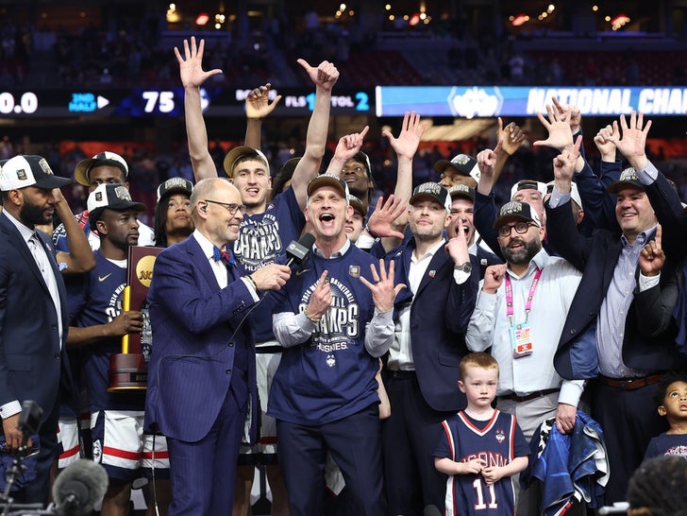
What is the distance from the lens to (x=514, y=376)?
219 inches

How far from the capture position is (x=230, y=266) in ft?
16.7

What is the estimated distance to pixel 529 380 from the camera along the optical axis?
555 centimetres

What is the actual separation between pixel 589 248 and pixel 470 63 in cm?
2170

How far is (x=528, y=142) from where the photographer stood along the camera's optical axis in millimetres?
26500

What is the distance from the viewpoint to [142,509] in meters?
7.16

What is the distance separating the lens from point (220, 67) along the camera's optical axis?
24578 mm

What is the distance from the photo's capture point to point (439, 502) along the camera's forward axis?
5.36 m

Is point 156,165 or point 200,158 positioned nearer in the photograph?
point 200,158

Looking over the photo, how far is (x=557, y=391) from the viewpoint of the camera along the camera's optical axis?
559cm

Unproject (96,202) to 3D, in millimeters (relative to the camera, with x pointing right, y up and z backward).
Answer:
(-1460, 327, -6121)

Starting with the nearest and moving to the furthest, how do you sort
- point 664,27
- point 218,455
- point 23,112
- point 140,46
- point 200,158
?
1. point 218,455
2. point 200,158
3. point 23,112
4. point 140,46
5. point 664,27

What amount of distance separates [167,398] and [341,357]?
93 cm

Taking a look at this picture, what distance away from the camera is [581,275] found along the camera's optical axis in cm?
571

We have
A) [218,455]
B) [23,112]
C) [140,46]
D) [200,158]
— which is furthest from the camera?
[140,46]

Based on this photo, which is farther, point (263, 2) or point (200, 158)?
point (263, 2)

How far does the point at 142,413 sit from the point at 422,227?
192 cm

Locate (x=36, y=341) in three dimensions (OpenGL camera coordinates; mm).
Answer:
(-1540, -419, -5188)

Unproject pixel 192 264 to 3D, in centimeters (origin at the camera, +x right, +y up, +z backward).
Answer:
(-71, -3, -490)

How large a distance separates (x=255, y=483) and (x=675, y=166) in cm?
1978

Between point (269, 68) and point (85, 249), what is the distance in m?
20.5

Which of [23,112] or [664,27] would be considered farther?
[664,27]

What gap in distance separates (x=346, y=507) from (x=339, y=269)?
1.34 meters
